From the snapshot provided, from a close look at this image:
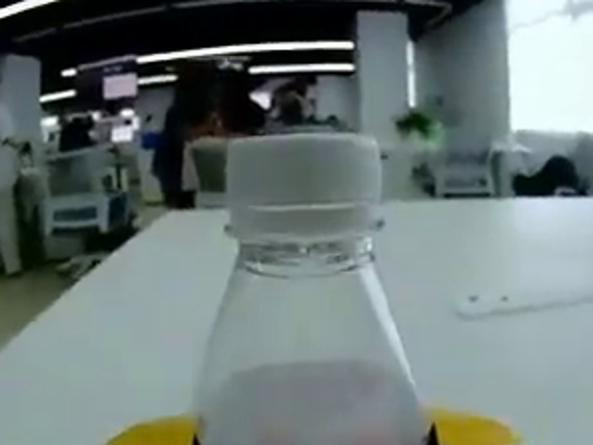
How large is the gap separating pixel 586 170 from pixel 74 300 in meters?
2.933

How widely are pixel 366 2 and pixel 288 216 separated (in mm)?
5794

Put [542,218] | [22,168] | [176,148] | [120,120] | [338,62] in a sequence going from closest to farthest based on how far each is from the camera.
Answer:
[542,218] < [176,148] < [22,168] < [120,120] < [338,62]

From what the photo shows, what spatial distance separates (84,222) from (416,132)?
2.694 m

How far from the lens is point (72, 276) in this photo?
9.008ft

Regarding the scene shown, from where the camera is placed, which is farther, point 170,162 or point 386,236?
point 170,162

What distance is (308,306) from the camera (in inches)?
3.16

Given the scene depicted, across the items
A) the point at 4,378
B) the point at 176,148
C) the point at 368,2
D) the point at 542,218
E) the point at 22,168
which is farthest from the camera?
the point at 368,2

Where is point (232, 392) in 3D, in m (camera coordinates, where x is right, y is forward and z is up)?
(-0.013, 0.080, -0.034)

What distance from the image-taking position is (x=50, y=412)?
0.819 ft

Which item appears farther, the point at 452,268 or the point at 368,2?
the point at 368,2

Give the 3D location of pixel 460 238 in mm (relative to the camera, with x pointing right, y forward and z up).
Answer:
(264, 649, -25)

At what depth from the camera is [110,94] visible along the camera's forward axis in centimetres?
303.0

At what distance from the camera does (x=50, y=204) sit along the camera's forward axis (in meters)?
2.405

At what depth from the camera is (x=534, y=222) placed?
731 mm

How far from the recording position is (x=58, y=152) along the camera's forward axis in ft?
8.094

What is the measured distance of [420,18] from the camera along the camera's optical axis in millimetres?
5450

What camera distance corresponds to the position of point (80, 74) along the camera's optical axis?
2.961 m

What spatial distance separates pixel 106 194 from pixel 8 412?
2513 mm

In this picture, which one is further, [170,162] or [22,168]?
[22,168]

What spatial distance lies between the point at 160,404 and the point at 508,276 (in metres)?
0.417

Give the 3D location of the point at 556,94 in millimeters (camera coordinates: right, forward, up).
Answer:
(2281, 3121, 1147)

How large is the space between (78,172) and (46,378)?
2475 mm
